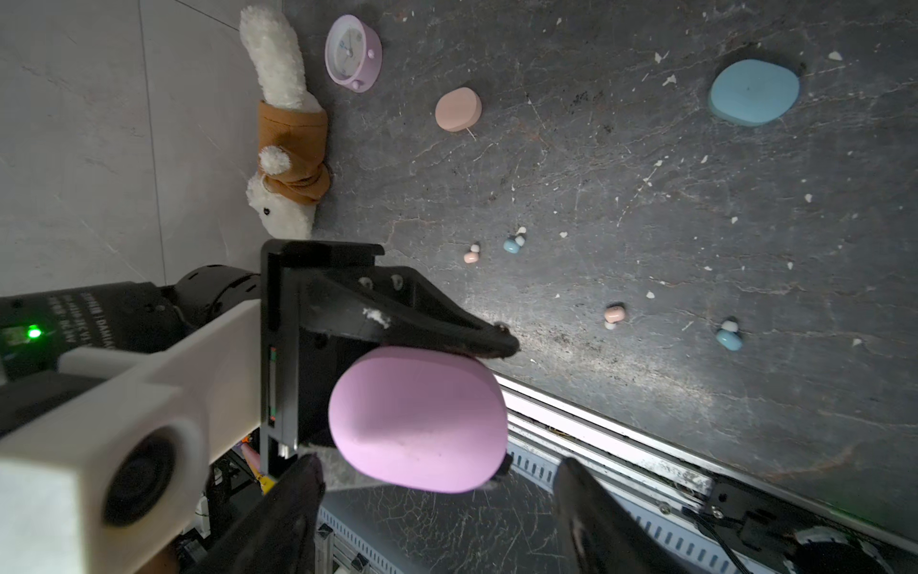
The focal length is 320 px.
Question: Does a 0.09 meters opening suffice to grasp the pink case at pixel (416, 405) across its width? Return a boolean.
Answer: true

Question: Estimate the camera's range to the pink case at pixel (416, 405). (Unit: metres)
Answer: Looks like 0.104 meters.

